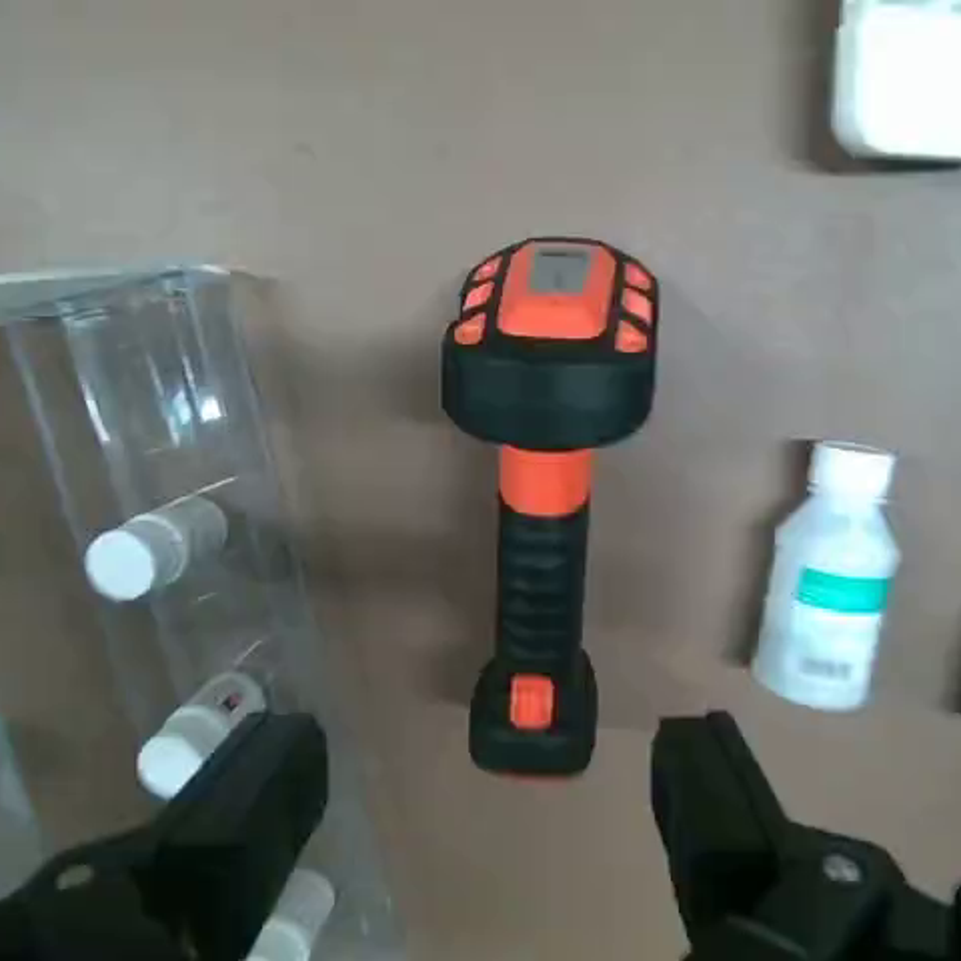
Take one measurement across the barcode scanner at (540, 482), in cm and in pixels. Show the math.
Real span ≈ 19.6 cm
Endpoints: (522, 773), (556, 239)
Apparent span = √((556 - 522)² + (773 - 239)²) = 535 px
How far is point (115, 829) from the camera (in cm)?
38.6
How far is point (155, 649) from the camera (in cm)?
36.3
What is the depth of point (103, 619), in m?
0.36
